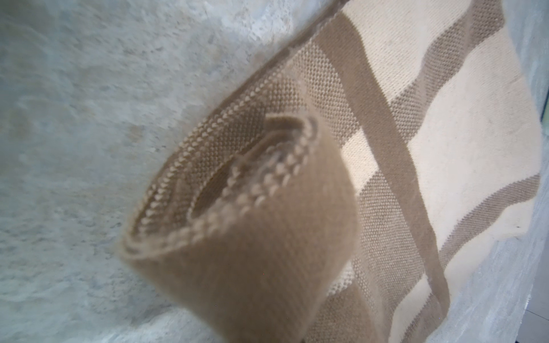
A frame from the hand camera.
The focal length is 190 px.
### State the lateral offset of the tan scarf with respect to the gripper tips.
86 mm to the right

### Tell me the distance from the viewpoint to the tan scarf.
roughly 150 mm

